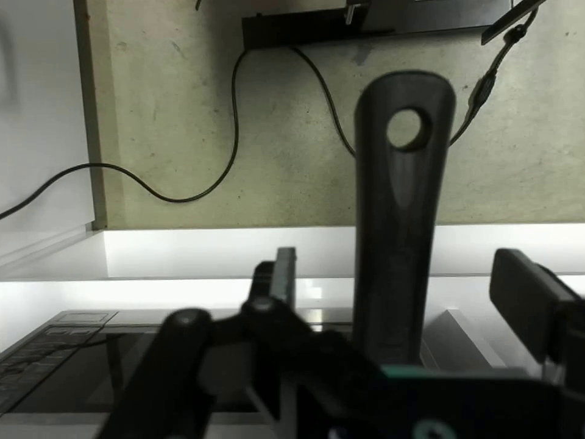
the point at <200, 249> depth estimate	1130 mm
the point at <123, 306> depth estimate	713 mm
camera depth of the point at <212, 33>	1146 mm
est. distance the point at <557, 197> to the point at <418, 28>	556 mm
